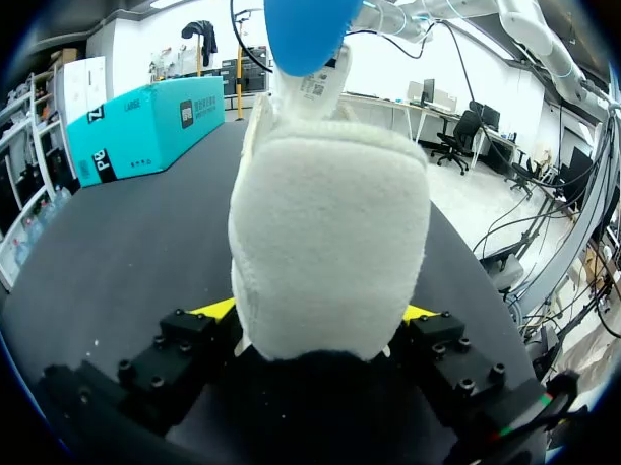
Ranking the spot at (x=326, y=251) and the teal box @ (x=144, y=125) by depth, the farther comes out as the teal box @ (x=144, y=125).
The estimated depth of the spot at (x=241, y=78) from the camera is 202.4 cm.
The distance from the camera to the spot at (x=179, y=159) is 33.4 cm.
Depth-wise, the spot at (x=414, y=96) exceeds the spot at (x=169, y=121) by 223.6 cm.
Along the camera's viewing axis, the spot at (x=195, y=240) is 18.0 cm out.
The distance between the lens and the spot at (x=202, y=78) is 36.3 cm.
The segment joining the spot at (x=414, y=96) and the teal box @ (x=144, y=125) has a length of 350.1 cm.
